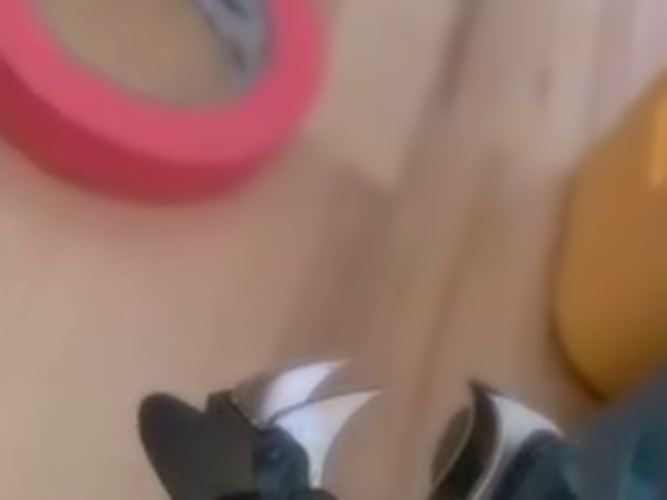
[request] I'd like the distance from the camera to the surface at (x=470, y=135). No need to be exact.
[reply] 421mm
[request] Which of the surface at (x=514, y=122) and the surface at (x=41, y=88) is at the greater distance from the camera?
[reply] the surface at (x=514, y=122)
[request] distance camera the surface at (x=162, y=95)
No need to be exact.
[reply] 346mm
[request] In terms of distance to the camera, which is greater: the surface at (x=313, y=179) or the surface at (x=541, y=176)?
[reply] the surface at (x=541, y=176)
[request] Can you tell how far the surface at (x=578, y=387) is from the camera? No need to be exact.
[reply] 385mm
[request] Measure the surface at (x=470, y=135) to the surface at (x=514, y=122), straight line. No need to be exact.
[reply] 27mm
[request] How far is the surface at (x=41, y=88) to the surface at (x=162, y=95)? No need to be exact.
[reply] 61mm
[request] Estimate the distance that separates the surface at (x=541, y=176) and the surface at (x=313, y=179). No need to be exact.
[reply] 108mm
